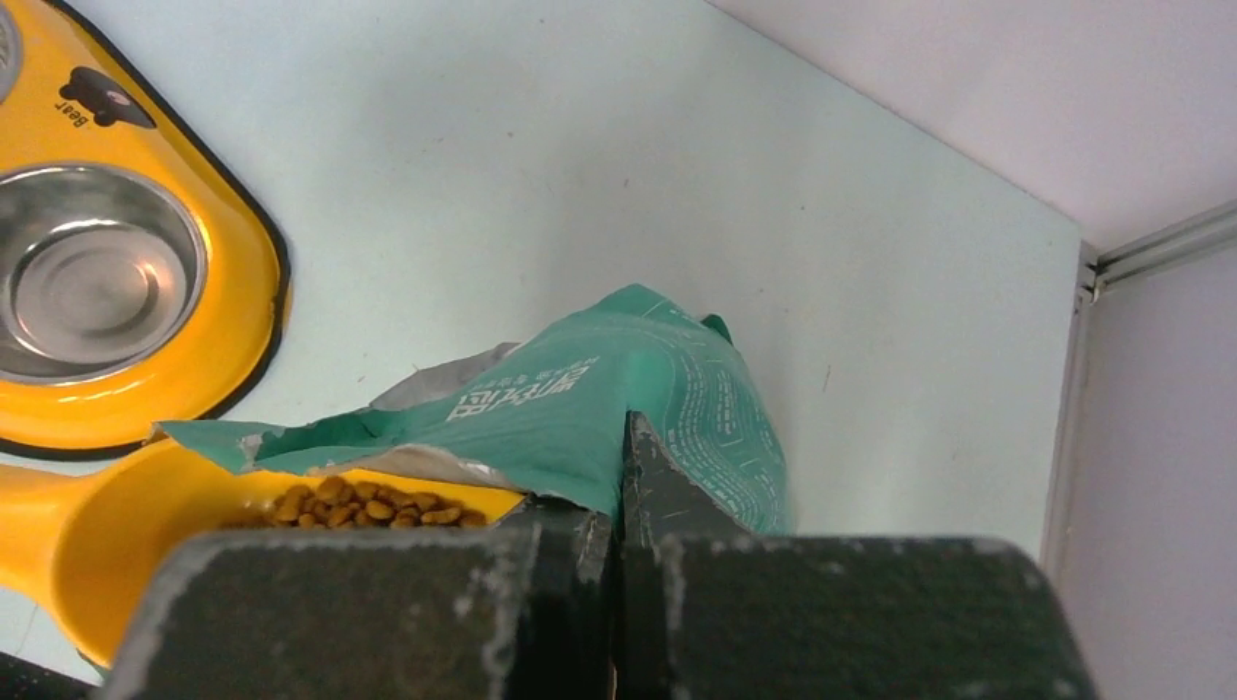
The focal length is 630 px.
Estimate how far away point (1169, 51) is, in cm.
51.4
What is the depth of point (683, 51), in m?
0.599
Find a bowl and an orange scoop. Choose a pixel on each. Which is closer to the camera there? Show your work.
Bowl: at (101, 236), depth ≈ 40.4 cm
Orange scoop: at (97, 525), depth ≈ 13.1 cm
Compare the depths: 13.1 < 40.4
Answer: orange scoop
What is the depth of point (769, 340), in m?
0.539
